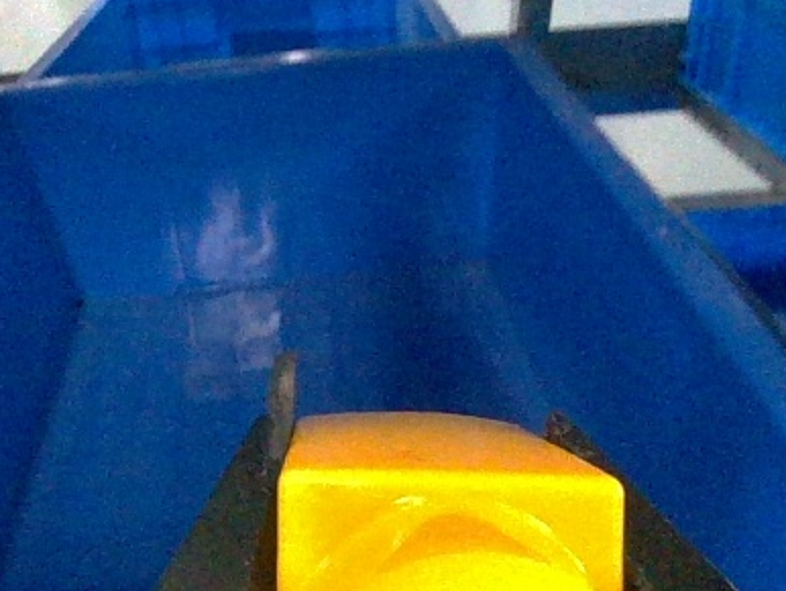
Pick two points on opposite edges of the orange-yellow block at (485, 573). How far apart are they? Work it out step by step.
True size ≈ 3.0 cm
Edges: (279, 573), (622, 573)
Size in the image = 622 - 279 = 343 px
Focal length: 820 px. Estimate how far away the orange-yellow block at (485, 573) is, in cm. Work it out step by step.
Distance = focal length * true size / size in the image = 820 * 3.0 / 343 = 7.2 cm
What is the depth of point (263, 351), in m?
0.55
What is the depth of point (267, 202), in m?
0.58
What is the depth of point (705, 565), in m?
0.07
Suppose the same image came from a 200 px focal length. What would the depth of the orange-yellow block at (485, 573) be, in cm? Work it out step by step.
Distance = focal length * true size / size in the image = 200 * 3.0 / 343 = 1.7 cm
